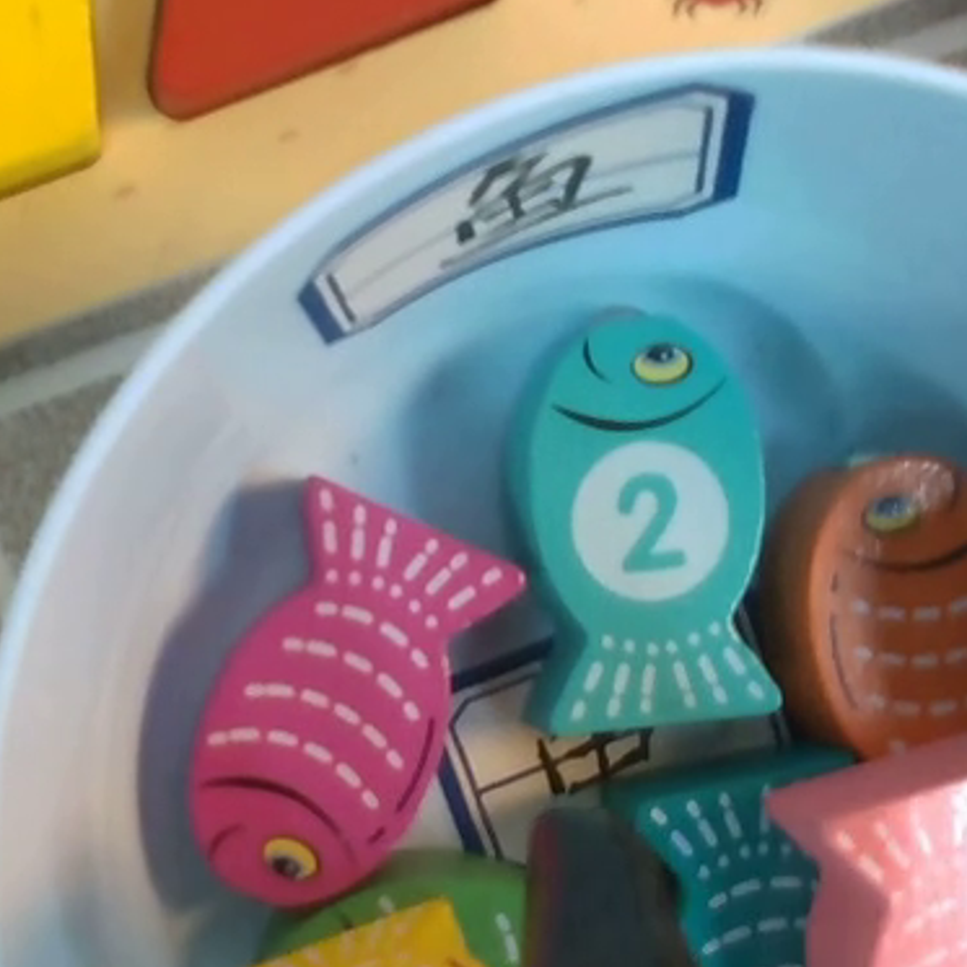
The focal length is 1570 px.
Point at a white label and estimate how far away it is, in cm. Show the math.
Location: (524, 206)
Endpoints: (306, 283), (744, 124)
Size in pixels = √((744 - 306)² + (283 - 124)²) = 466 px
Real size ≈ 3.7 cm
Distance from the camera = focal length × real size / size in pixels = 1570 × 3.7 / 466 = 12.5 cm
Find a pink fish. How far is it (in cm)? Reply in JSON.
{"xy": [939, 957], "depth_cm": 14.2}
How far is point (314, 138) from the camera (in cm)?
15.8
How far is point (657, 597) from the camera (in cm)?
15.1
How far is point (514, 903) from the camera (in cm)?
15.2
